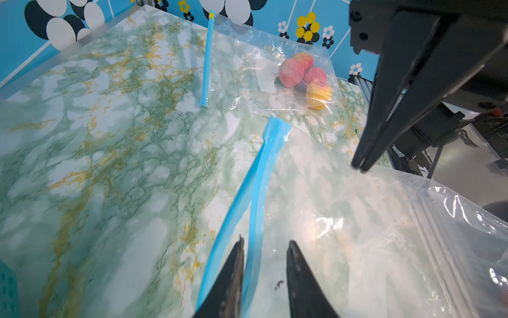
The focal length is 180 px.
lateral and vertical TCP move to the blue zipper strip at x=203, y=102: 0.117 m to the left, 0.007 m up.
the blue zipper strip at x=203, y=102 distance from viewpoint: 0.357 m.
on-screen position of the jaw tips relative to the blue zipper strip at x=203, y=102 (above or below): Below.
